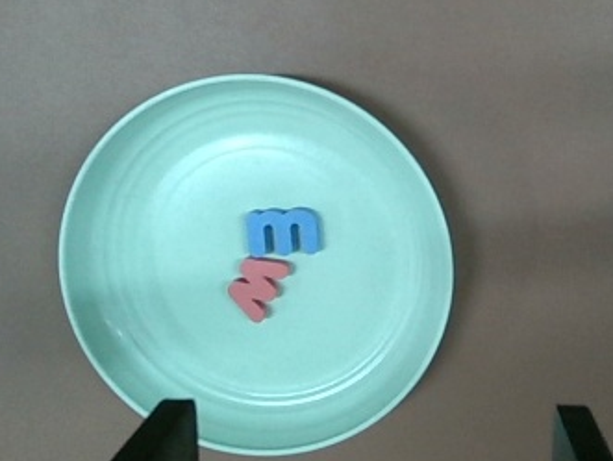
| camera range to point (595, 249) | 14.4 in |
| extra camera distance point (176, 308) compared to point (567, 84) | 2.4 in |
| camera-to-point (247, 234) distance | 15.2 in |
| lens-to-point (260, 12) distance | 14.5 in |
